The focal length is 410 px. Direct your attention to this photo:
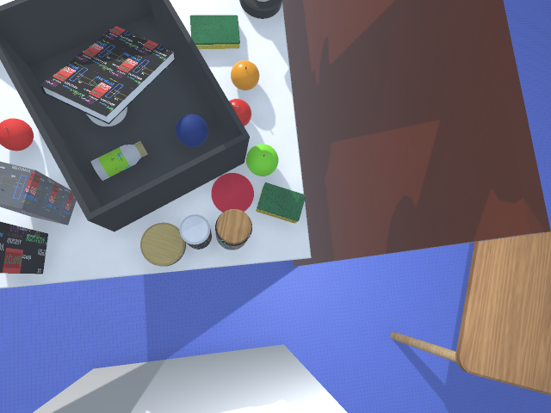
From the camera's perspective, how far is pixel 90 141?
0.842m

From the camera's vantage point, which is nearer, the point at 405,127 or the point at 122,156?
the point at 405,127

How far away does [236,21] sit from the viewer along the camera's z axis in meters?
0.906

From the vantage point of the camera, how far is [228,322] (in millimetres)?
1442

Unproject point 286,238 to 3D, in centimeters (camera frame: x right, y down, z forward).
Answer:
(2.3, 6.8, 86.4)

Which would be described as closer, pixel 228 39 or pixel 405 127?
pixel 405 127

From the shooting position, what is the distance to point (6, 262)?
25.72 inches

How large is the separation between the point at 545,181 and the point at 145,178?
1.633 m

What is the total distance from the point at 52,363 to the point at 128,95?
105.5 centimetres

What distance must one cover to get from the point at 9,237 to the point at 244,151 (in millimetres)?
420

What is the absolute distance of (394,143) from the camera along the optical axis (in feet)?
1.981

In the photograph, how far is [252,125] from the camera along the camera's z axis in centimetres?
89.7

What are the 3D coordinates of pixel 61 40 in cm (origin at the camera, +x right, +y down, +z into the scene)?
(-43.3, -33.8, 82.9)

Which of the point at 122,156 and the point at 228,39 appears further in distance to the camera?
the point at 228,39

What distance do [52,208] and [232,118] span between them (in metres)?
0.357

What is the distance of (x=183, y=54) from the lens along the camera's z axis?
821 millimetres

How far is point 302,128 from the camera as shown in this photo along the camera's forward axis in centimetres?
119.2
